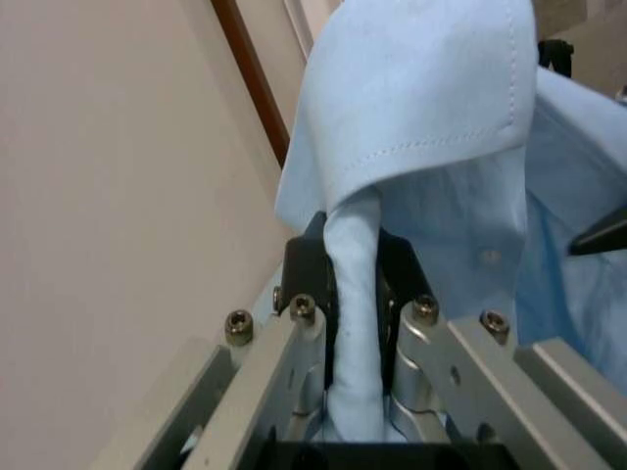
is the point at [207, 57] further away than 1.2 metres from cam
No
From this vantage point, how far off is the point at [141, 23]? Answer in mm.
599 millimetres
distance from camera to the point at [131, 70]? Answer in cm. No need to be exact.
57 centimetres
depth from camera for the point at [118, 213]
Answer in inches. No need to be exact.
20 inches
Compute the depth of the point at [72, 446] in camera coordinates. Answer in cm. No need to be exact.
42 centimetres
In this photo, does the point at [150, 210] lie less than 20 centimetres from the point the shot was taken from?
No
